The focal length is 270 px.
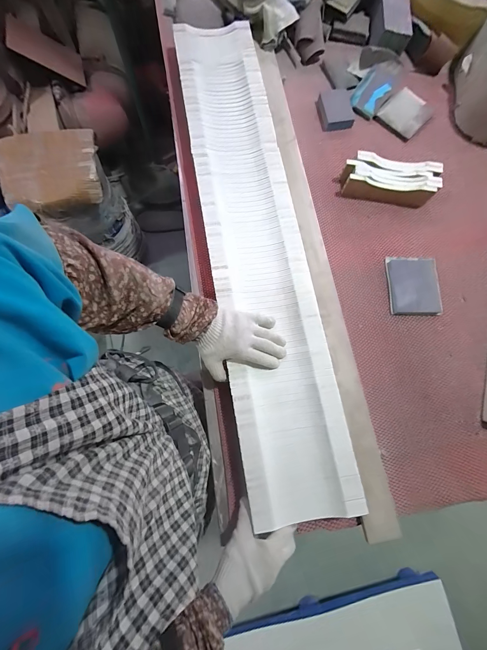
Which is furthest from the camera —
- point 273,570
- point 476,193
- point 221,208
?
point 476,193

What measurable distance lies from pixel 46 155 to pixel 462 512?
8.222ft

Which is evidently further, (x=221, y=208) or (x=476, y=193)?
(x=476, y=193)

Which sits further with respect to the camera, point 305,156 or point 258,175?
point 305,156

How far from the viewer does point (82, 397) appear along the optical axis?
8.65 inches

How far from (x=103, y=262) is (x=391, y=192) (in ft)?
2.014

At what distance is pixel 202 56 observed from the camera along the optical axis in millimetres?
659

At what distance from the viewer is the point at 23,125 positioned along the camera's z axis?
1.069 m

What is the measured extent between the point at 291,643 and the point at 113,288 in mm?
1391

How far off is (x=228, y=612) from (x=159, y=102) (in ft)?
5.445

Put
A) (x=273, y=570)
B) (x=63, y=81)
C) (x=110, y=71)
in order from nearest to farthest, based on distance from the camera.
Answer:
1. (x=273, y=570)
2. (x=63, y=81)
3. (x=110, y=71)

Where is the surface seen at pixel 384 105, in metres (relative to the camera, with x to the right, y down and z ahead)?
(0.349, -0.543, 0.673)

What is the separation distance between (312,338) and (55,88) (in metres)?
1.337

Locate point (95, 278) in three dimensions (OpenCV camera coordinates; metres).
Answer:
(-0.173, -0.054, 0.318)

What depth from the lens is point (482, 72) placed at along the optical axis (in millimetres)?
622

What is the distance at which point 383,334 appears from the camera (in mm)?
580

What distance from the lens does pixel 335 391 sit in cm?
49.4

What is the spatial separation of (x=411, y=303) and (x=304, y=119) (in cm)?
52.5

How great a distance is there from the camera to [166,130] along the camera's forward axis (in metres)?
1.248

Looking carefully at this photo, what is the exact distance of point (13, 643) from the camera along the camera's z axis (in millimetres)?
130

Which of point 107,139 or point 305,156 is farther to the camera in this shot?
point 107,139

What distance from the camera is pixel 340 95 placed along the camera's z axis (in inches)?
26.84

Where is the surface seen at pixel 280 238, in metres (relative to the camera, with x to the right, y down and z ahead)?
(0.076, -0.178, 0.564)
